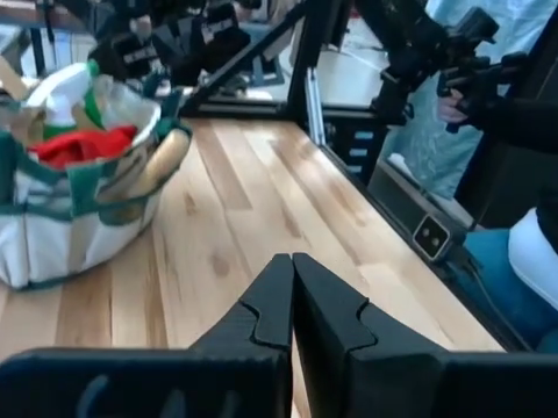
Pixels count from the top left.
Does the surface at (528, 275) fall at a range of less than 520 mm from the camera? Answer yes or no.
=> no
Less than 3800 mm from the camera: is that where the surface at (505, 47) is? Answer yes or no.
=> yes
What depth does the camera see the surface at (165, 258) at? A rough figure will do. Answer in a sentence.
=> It's about 396 mm away.
